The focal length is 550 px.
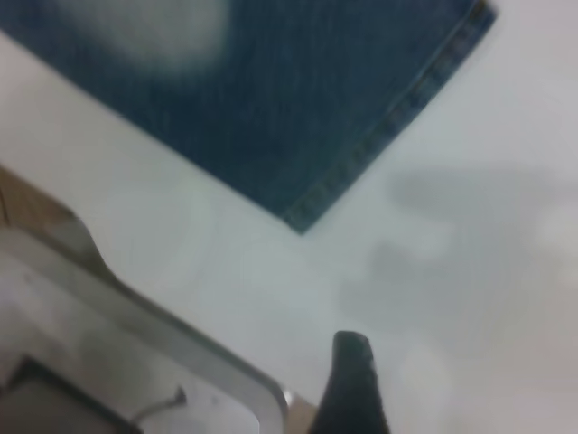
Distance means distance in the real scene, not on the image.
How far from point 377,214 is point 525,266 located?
0.099 m

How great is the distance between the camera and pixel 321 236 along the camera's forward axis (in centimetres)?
36.8

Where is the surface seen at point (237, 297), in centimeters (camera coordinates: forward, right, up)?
(38.0, -3.2, -5.3)

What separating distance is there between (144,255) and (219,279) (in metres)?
0.055

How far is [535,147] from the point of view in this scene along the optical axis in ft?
1.137

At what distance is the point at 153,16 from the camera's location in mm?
364

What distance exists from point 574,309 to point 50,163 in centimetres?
36.4

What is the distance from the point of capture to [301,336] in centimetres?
37.8

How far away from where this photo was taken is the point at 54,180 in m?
0.389

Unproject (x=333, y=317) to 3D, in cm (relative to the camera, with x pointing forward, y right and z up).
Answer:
(37.4, 3.4, -6.5)

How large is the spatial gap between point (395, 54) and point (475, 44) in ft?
0.160

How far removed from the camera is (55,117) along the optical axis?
382mm

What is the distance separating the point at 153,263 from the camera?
1.260 feet

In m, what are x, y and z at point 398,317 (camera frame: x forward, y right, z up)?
(0.368, 0.077, -0.064)

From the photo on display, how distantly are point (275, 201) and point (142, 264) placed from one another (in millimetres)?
104

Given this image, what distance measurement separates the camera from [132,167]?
37.9cm

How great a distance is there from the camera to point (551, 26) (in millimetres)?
340

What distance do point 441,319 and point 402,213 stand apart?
75 mm
